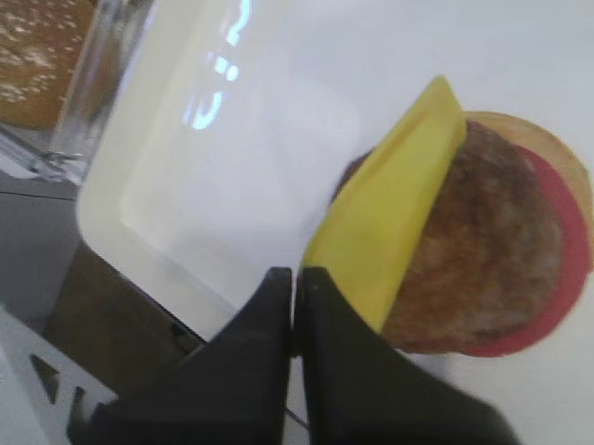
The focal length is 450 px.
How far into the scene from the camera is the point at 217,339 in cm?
8.0

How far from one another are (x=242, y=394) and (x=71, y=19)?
0.894 ft

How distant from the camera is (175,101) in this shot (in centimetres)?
27.6

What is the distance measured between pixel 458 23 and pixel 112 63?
18.8cm

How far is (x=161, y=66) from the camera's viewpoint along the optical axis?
268 millimetres

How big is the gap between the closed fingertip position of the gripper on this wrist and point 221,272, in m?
0.142

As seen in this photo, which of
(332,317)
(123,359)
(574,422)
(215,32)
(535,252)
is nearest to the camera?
(332,317)

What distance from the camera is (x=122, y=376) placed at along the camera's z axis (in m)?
1.428

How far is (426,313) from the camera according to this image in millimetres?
172

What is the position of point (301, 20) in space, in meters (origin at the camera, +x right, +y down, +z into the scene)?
(0.001, -0.101, 0.244)

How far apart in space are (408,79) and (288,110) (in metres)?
0.065

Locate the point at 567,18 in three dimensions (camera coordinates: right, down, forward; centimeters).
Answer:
(11.4, -8.1, 19.4)

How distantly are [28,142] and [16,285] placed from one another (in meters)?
1.343

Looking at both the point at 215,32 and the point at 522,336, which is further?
the point at 215,32

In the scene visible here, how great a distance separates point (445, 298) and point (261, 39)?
0.171 metres

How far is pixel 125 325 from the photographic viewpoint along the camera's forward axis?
142.9cm

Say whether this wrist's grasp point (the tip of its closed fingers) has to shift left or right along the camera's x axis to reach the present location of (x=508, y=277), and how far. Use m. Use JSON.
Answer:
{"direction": "right", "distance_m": 0.074}

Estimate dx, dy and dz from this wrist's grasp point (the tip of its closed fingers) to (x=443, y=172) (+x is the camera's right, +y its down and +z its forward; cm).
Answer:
(5.5, -3.9, 5.0)

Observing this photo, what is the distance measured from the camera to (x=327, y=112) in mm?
236

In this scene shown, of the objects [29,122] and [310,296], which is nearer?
[310,296]

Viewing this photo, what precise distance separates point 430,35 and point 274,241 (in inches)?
5.06

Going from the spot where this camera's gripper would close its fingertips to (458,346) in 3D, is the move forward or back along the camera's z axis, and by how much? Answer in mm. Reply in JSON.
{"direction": "forward", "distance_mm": 46}

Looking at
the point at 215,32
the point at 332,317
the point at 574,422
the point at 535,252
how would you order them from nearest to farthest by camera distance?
the point at 332,317 < the point at 535,252 < the point at 574,422 < the point at 215,32

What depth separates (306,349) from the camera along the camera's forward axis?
0.101 m

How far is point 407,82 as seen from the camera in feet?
0.721

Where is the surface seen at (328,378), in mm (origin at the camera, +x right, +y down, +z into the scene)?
(4, 25, 66)

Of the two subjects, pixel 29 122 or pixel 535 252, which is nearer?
pixel 535 252
